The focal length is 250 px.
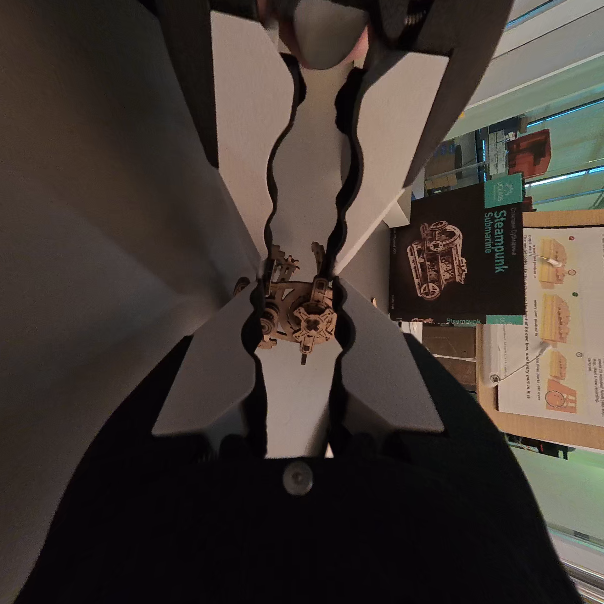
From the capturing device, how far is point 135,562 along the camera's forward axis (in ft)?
0.132

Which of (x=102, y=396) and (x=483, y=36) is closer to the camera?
(x=483, y=36)

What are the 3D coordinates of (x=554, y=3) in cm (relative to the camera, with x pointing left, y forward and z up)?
(-205.0, 205.5, 242.2)

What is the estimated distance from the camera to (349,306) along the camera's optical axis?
10.8 cm

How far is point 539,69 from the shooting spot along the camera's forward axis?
2.224 metres

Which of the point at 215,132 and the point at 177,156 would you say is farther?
the point at 177,156

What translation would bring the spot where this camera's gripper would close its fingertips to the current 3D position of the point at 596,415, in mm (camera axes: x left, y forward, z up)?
(-398, 187, -166)

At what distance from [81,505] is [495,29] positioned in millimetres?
157

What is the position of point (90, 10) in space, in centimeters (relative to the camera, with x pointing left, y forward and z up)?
(9.3, 11.1, 12.8)

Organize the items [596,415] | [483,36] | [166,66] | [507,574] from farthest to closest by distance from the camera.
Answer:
[596,415]
[166,66]
[483,36]
[507,574]

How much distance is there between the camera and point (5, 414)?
0.090m

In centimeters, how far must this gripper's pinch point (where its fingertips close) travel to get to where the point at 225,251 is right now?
5.4

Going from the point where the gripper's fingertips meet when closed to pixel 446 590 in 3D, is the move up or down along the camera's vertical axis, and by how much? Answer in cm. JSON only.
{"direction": "down", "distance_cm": 5.6}

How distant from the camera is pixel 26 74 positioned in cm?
9.5

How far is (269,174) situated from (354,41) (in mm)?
58

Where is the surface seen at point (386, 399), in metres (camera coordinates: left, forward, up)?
(-0.023, 0.070, -0.027)

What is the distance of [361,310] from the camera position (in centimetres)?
10.5

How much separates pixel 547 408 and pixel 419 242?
0.296 metres

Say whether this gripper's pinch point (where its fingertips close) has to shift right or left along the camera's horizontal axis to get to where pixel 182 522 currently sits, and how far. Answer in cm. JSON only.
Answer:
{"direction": "left", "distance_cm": 1.9}

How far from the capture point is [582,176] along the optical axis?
3869 millimetres

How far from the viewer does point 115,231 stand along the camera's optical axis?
11.8 centimetres

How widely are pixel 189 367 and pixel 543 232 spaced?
53.1 cm

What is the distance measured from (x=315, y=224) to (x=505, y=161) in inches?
151.32

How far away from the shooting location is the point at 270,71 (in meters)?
0.077

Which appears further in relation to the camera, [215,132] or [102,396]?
[102,396]

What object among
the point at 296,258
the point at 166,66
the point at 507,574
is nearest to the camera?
the point at 507,574

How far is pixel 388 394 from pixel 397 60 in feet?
0.329
